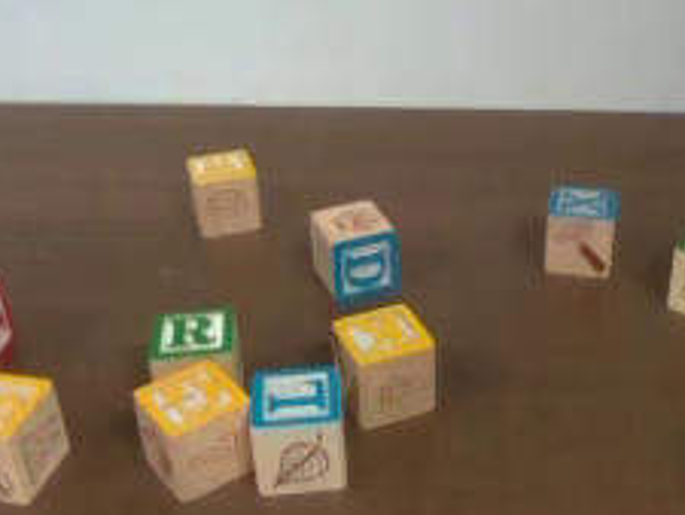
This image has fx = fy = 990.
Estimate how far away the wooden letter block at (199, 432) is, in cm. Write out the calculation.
Real size ≈ 4.1 cm
Edges: (173, 373), (221, 481)
Size in the image = √((221 − 173)² + (481 − 373)²) = 118 px
Depth = focal length × real size / size in the image = 990 × 4.1 / 118 = 34.4 cm
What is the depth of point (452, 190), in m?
0.542
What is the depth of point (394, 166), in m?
0.569
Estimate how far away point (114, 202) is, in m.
0.531
